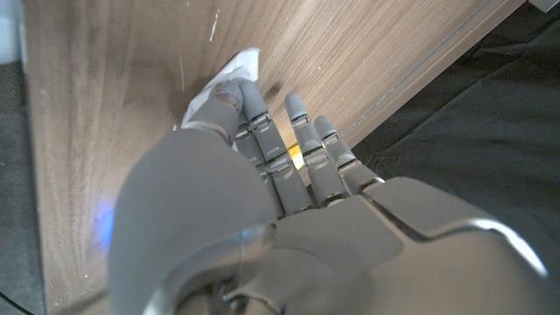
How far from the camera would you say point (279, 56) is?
0.467 feet

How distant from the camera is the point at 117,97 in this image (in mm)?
99

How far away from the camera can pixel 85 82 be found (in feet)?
0.283

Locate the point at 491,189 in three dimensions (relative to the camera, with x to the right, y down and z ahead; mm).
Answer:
(570, 65, 515)

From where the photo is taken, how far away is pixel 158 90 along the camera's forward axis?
0.109m

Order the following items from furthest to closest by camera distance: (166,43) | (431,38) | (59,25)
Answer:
(431,38), (166,43), (59,25)

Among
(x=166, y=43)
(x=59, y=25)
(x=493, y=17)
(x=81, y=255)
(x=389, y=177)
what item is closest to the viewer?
(x=59, y=25)

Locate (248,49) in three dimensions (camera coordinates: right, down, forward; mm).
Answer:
(-17, -65, 121)

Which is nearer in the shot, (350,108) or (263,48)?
(263,48)

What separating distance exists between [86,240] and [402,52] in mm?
422

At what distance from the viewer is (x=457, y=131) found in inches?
22.05

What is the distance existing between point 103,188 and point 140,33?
11.4 centimetres

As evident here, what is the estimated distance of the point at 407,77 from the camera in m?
0.384

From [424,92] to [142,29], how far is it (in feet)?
2.487

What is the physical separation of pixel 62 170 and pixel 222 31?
0.117 metres

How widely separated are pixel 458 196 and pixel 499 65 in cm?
35.1

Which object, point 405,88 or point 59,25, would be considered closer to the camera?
point 59,25

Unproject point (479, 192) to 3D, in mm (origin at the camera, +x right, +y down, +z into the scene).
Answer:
(552, 74, 529)

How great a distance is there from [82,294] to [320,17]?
17.79 inches

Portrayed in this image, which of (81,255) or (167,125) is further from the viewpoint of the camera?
(81,255)

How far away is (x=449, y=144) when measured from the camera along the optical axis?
0.567m

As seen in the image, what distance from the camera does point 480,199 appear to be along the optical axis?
527 millimetres

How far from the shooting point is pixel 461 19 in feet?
1.007
